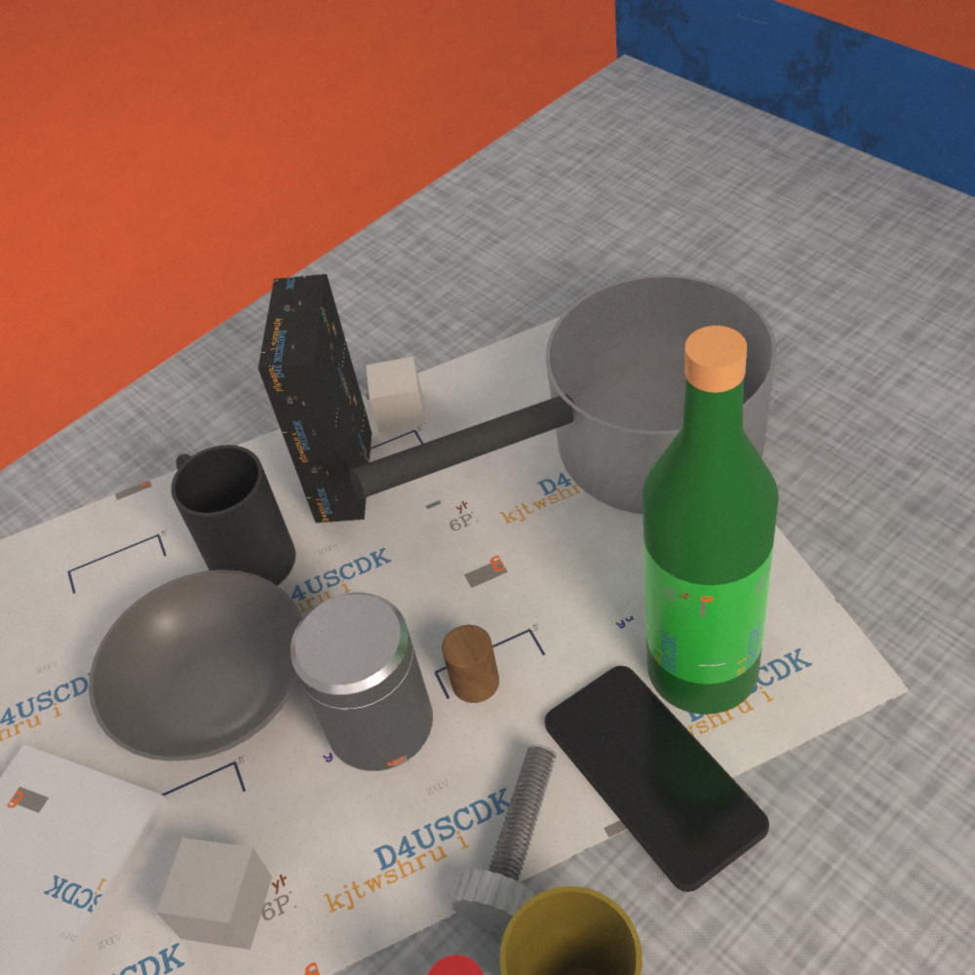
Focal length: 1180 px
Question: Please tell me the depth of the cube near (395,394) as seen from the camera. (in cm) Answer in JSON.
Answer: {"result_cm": 96.1}

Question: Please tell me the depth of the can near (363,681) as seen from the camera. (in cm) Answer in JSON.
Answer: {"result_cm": 70.9}

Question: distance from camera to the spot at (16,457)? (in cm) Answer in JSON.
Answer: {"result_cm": 191.2}

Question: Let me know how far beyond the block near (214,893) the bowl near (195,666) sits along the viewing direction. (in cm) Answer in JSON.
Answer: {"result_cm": 15.6}

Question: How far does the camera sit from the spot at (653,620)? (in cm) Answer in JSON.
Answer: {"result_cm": 74.1}

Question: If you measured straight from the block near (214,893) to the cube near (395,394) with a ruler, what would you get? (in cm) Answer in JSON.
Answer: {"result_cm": 41.8}

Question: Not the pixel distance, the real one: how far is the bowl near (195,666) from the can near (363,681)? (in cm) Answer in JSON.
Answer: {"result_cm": 20.3}

